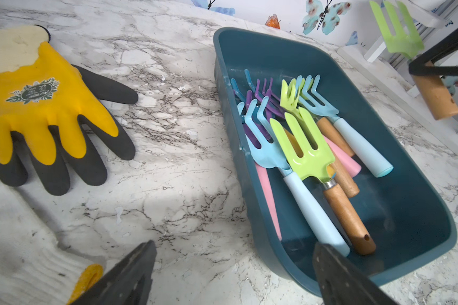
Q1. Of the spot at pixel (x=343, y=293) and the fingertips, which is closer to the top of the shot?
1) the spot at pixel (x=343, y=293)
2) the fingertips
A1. 2

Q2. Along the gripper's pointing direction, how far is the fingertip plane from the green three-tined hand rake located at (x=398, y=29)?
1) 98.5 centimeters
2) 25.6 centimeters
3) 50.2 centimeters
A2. 2

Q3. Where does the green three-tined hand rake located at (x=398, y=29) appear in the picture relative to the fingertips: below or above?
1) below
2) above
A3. 2

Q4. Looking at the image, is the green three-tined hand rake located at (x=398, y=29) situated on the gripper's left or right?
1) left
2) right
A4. 2

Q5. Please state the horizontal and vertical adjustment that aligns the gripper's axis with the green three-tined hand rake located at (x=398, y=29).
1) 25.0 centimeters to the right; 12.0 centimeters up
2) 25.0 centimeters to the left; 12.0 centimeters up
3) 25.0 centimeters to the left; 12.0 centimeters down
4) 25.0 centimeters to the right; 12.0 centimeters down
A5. 1

